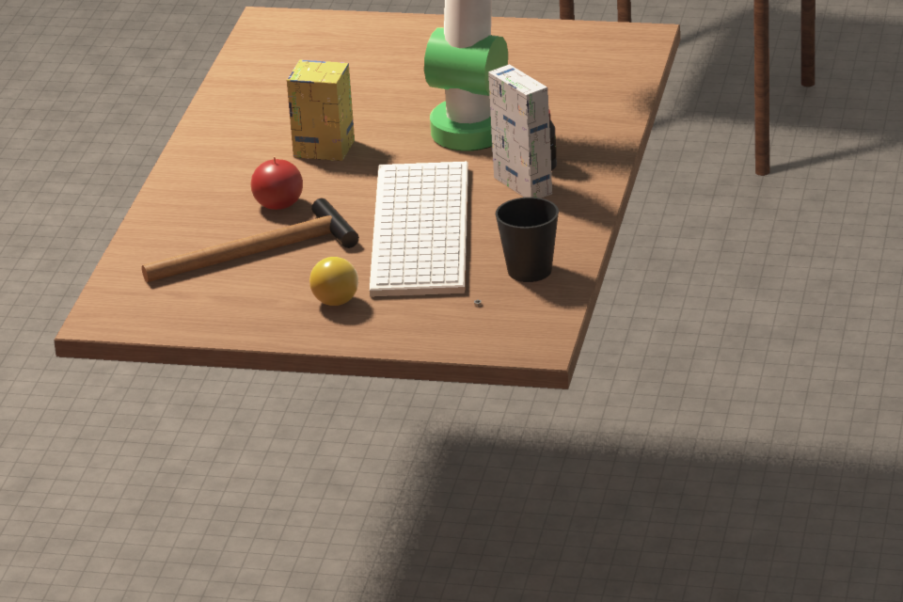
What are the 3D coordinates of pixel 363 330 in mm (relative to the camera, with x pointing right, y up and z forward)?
(-118, -40, 4496)

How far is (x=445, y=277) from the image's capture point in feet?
15.02

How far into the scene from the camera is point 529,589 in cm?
527.3

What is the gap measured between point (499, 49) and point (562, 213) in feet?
0.97

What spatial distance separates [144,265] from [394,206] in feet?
1.24

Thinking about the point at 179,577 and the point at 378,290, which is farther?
the point at 179,577

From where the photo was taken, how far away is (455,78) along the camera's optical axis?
15.994 ft

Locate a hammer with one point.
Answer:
(258, 243)

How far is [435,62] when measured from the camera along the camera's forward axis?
192.03 inches

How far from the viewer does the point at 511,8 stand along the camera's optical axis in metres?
7.08

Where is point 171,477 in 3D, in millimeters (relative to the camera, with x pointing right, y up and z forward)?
(-469, -296, 5603)

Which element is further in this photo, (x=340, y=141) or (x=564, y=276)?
(x=340, y=141)

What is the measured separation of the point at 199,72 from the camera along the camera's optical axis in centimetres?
689.8

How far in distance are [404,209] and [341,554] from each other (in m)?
0.84

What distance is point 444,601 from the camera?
17.247 ft

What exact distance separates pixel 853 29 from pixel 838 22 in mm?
47

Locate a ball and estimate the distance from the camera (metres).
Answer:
(334, 281), 4.514 metres

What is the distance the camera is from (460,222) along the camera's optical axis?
4.71 metres
